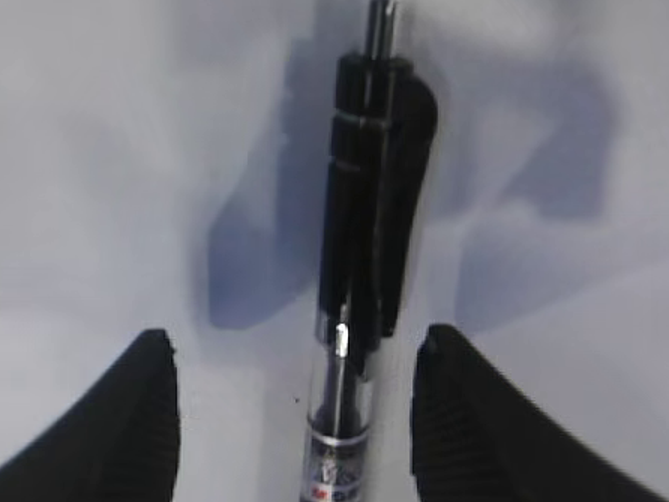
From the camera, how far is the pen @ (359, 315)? 124 mm
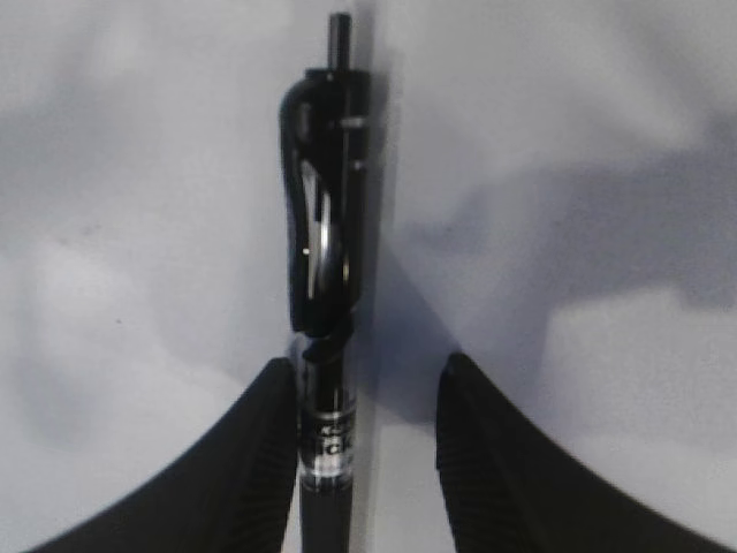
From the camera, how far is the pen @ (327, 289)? 103 mm
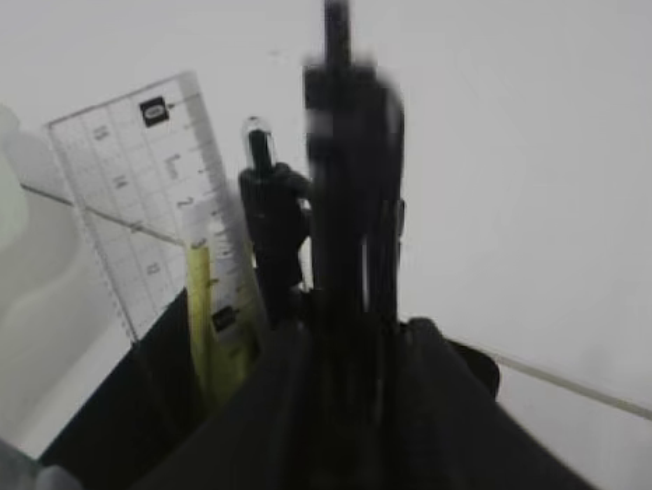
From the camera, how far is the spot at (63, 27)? 462 mm
